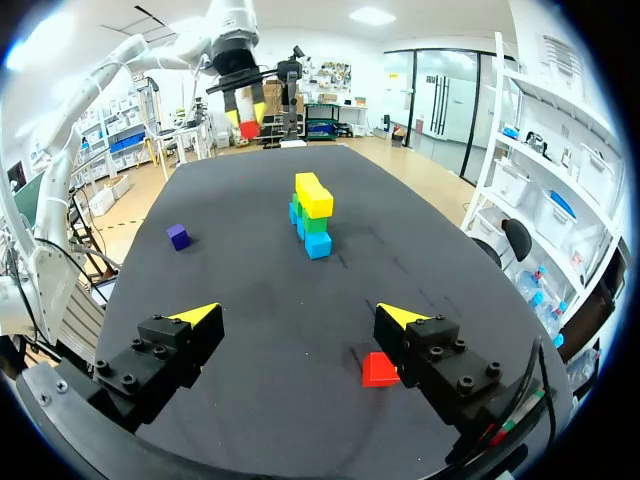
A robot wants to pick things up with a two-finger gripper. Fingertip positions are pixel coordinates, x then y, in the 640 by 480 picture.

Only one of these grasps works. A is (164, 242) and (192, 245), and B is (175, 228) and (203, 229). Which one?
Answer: A

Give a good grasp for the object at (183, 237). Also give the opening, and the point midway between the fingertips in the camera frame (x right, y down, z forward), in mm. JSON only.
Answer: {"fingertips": [[166, 248], [193, 233]], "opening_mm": 58, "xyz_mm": [-221, 13, 322]}

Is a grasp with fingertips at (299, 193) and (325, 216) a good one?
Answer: No

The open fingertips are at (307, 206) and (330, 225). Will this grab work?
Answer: No

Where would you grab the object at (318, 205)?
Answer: [[286, 202], [336, 206]]

